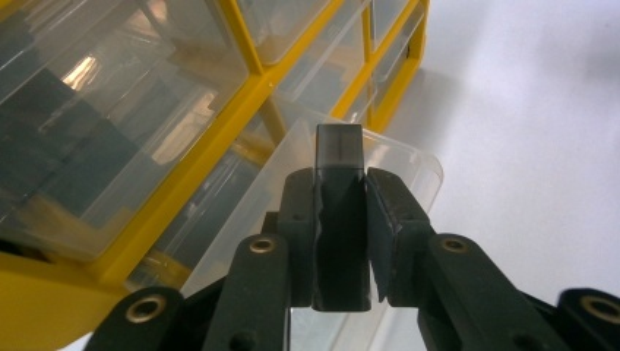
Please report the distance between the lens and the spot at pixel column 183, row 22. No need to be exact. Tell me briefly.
Measured from the camera, the spot at pixel column 183, row 22 is 12 cm away.

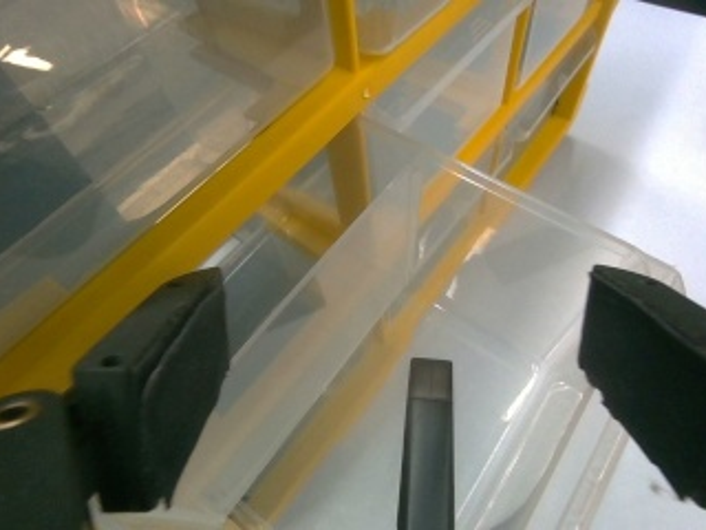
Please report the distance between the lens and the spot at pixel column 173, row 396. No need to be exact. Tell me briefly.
Measured from the camera, the spot at pixel column 173, row 396 is 7 cm away.

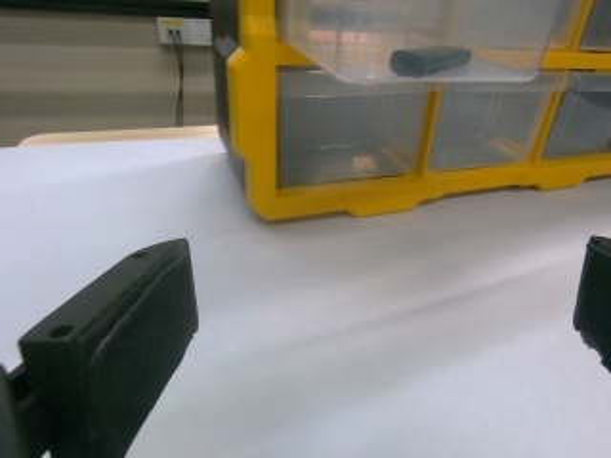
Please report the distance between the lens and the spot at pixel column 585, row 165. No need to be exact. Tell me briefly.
Measured from the camera, the spot at pixel column 585, row 165 is 37 cm away.

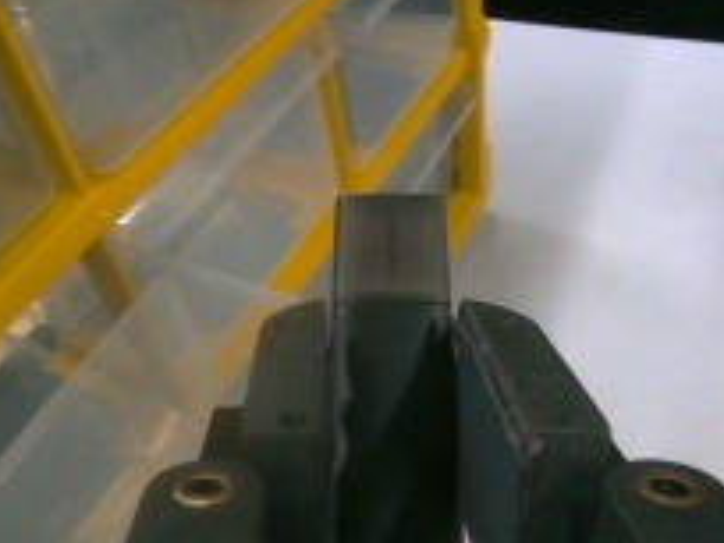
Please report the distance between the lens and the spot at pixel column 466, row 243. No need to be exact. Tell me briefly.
Measured from the camera, the spot at pixel column 466, row 243 is 48 cm away.

